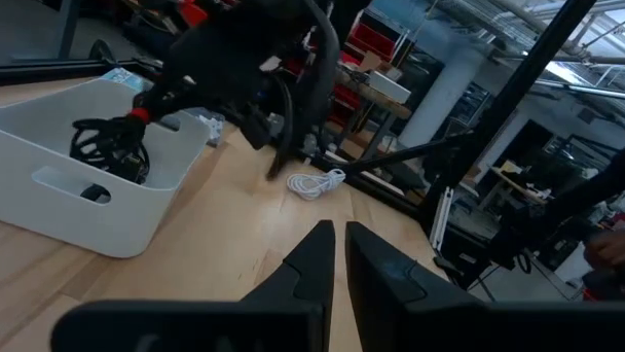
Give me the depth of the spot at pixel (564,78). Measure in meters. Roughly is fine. 4.1
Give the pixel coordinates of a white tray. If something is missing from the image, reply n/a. (84,215)
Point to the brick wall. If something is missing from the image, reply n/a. n/a
